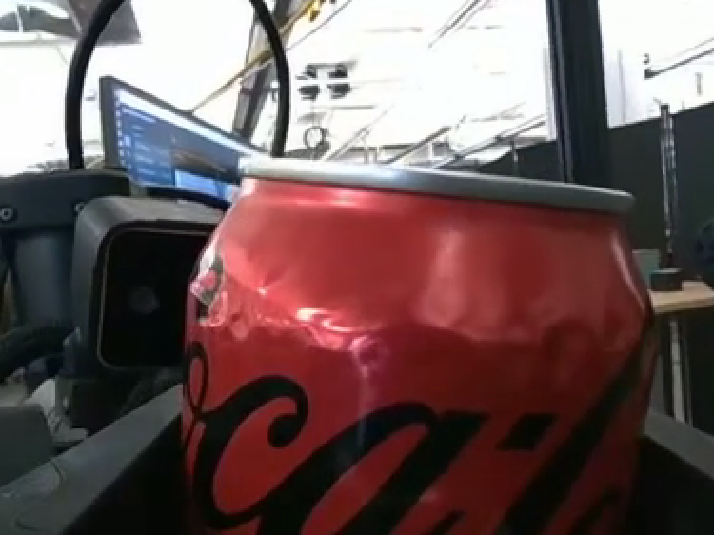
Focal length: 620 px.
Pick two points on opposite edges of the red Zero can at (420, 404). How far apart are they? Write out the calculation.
True span ~ 5.8 cm
Edges: (187, 399), (646, 409)
Span in the image = sqrt((646 - 187)**2 + (409 - 399)**2) = 459 px
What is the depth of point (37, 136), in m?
4.579
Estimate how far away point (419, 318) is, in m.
0.066
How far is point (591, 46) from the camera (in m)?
0.517
